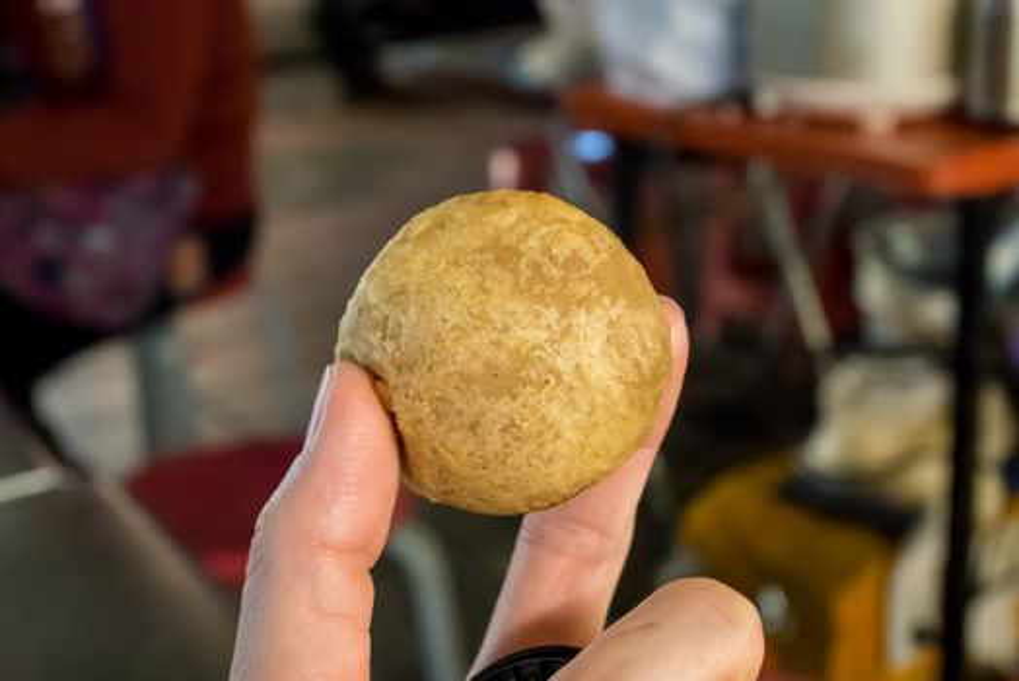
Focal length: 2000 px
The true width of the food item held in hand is 2 inches.
